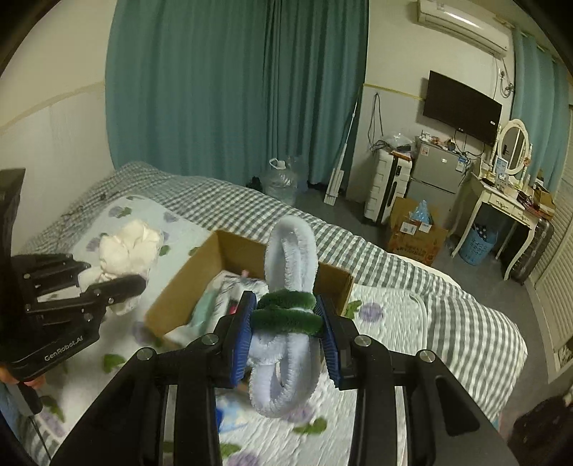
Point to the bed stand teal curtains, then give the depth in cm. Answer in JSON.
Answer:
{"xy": [233, 90], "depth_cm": 143.4}

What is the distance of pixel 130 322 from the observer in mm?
293

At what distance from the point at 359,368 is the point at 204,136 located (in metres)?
1.660

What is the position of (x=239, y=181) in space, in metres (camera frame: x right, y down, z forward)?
(-0.433, -0.544, 1.965)

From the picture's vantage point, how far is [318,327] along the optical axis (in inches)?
3.69

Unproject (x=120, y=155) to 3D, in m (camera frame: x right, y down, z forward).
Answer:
(-0.855, -0.437, 0.836)

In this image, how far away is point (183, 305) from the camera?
299mm

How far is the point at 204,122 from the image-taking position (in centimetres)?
133.0

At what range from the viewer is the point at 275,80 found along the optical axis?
1.720 meters

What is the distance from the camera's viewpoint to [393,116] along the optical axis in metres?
1.520

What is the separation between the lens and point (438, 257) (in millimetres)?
1489

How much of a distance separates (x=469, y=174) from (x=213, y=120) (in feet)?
7.083

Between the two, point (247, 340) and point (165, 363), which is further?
point (247, 340)

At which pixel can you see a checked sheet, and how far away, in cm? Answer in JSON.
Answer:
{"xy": [410, 269], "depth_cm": 41.3}

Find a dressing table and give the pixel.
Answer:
(501, 201)

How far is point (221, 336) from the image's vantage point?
3.15 inches

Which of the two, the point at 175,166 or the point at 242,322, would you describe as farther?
the point at 175,166

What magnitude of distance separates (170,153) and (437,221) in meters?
2.026

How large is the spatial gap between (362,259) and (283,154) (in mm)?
2026

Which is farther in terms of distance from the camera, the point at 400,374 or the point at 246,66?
the point at 246,66

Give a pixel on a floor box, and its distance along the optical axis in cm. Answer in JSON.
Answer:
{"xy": [415, 233], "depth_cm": 127.4}

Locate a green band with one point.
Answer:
(288, 322)

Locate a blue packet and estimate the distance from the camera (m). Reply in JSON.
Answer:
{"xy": [229, 412], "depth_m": 0.215}
